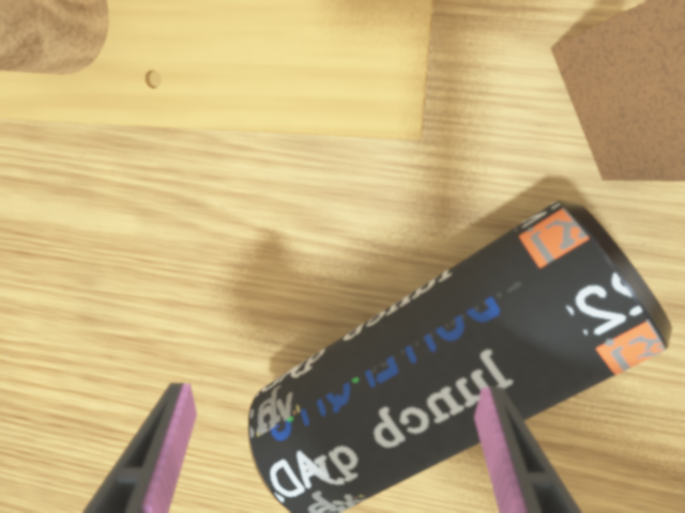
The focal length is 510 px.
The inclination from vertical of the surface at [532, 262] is 38°.
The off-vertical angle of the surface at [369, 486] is 59°.
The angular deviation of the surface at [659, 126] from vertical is 18°.
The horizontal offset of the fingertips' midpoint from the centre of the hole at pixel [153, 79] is 4 inches.
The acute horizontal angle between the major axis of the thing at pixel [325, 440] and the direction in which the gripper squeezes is 39°.
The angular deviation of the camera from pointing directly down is 20°.
